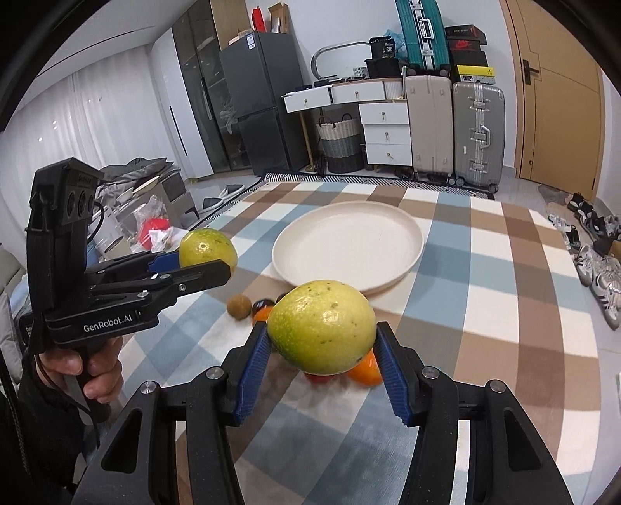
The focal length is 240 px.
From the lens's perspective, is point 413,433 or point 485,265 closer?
point 413,433

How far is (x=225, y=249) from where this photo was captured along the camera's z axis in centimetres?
15.8

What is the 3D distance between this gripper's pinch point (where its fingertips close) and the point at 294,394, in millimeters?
139

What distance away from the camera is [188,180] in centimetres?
358.4

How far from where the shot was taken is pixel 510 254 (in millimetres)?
307

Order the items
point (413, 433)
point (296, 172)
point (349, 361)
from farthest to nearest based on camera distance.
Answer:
1. point (296, 172)
2. point (413, 433)
3. point (349, 361)

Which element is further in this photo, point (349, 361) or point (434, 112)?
point (434, 112)

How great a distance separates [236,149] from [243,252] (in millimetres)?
2885

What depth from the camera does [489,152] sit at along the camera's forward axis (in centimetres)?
132.5

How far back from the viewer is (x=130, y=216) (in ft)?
2.874

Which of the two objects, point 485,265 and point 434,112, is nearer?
point 485,265

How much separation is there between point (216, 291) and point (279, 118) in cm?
225.2

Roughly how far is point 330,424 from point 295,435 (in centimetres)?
3.6

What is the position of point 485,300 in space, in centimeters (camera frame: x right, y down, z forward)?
(21.6, 4.2, 26.0)

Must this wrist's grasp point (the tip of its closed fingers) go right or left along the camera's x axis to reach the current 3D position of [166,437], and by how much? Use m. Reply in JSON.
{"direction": "left", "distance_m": 0.050}

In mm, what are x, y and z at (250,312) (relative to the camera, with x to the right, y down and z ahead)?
(-101, 61, 322)

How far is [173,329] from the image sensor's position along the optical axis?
0.322 metres

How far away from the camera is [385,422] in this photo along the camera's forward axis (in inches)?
7.35

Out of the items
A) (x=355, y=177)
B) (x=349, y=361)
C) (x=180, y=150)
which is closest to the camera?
(x=349, y=361)

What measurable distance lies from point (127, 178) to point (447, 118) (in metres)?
2.598

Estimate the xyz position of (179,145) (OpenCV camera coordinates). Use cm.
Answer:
(-242.2, -209.3, 309.4)

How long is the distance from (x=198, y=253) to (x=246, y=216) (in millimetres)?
451

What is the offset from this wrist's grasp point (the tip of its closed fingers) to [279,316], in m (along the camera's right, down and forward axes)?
(-0.021, -0.014, -0.019)

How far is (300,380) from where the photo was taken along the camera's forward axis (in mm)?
237

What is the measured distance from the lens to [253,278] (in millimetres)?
383

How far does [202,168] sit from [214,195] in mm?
1197

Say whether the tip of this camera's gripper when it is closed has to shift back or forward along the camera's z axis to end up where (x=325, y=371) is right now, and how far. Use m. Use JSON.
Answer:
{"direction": "back", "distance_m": 0.025}
